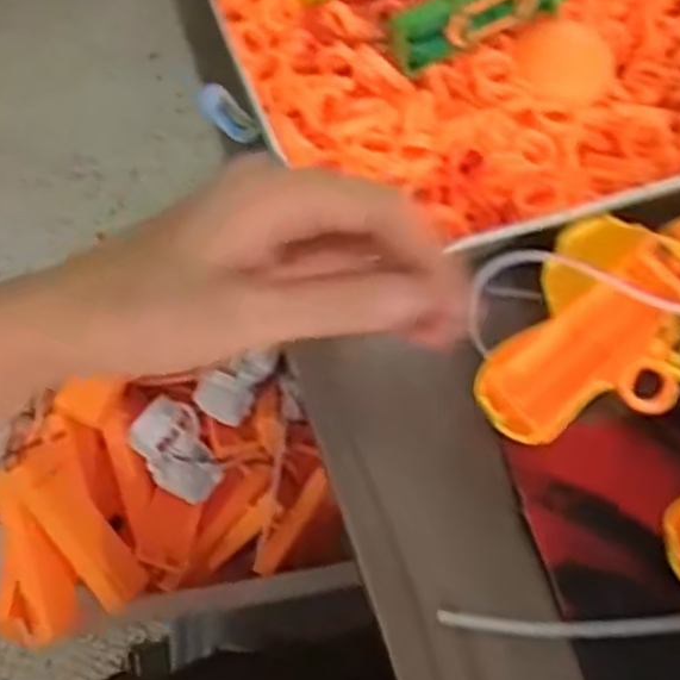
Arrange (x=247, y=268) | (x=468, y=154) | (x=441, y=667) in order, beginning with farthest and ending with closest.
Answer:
1. (x=468, y=154)
2. (x=441, y=667)
3. (x=247, y=268)

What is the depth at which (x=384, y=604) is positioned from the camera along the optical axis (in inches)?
13.87

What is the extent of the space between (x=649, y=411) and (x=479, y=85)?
0.628 feet

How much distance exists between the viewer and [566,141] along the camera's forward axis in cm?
43.5

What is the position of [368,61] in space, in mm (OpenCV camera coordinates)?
(15, -147, 445)

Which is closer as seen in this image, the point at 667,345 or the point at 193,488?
the point at 667,345

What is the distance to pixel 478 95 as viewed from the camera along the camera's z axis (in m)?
0.446

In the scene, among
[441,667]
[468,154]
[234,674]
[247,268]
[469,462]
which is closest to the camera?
[247,268]

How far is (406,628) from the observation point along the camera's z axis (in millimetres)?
348

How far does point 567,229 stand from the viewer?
408 millimetres

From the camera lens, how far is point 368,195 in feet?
0.829

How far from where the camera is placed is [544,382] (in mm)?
383

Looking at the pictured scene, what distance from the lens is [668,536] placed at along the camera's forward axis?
0.353 m

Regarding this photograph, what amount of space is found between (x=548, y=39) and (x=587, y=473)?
0.236 meters

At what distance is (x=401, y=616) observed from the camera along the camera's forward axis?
0.350 metres

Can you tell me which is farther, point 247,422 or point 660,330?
point 247,422

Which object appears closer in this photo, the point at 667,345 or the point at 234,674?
the point at 667,345

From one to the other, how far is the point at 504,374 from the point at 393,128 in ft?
0.457

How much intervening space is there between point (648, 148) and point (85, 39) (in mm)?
1415

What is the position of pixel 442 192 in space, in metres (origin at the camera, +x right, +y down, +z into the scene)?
(0.053, -0.076, 0.436)

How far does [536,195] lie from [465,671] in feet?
0.724

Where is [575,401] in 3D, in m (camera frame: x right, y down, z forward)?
(0.105, 0.027, 0.378)

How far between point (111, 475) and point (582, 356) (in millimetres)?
340
